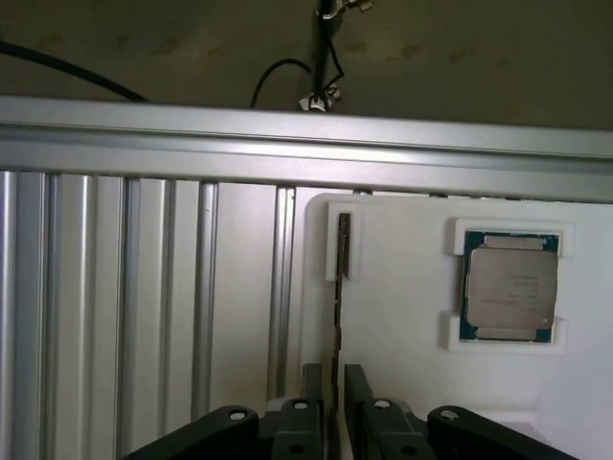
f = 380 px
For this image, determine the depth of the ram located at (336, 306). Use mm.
182
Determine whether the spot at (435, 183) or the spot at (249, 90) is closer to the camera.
spot at (435, 183)
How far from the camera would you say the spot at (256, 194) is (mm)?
194
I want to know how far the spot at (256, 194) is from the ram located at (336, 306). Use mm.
70
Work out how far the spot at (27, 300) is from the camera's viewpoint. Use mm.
193
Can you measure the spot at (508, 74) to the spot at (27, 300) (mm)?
1228
